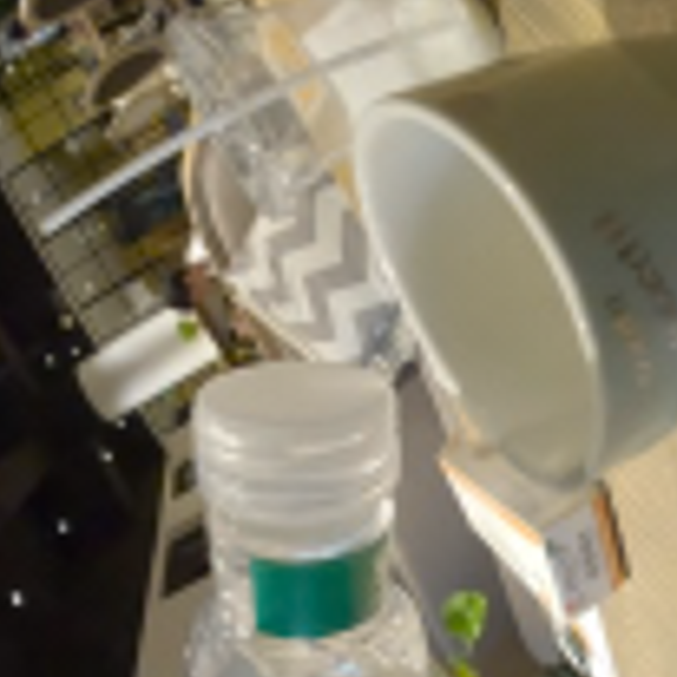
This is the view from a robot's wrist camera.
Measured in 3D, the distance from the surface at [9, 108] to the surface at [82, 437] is 3.84 m.
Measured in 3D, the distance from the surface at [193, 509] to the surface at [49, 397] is 1.76 m.
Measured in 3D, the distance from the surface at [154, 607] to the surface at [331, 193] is 3.32 m.
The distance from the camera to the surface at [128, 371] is 5.02 m.
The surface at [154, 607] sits 3.40 m from the camera.
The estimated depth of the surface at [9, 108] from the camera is 5.29 m.
